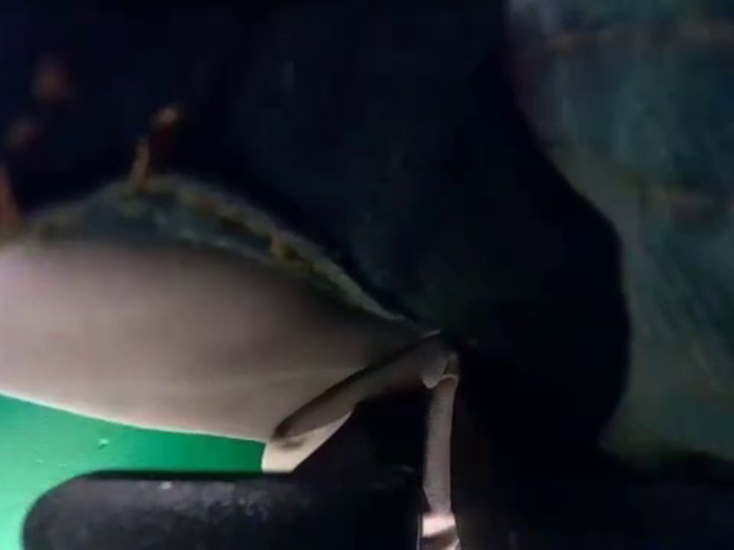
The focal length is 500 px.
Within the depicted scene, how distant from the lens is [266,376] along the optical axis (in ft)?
0.289

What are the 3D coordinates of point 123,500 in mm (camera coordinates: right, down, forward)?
(-18, 16, 35)

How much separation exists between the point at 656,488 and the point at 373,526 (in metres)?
0.020

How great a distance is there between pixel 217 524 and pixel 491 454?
36mm

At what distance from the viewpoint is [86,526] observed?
36 millimetres

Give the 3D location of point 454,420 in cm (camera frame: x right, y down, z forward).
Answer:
(1.4, 2.3, 7.6)

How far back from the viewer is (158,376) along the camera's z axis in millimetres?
86

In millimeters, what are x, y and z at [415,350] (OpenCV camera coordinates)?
(9, 14, 89)

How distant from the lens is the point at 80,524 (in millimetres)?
36

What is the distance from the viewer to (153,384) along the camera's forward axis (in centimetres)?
8.7

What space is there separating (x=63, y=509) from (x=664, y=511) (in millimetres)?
43

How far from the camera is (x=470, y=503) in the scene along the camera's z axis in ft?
0.232

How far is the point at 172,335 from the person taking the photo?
82mm

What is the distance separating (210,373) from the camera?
0.086 meters

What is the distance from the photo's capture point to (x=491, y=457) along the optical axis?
0.198 ft
